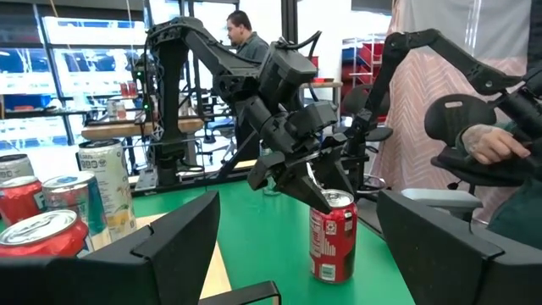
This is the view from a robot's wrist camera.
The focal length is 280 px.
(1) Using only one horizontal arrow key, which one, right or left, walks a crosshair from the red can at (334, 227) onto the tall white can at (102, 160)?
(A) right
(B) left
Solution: (B) left
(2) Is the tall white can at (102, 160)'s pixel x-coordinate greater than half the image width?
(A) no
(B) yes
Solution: (A) no
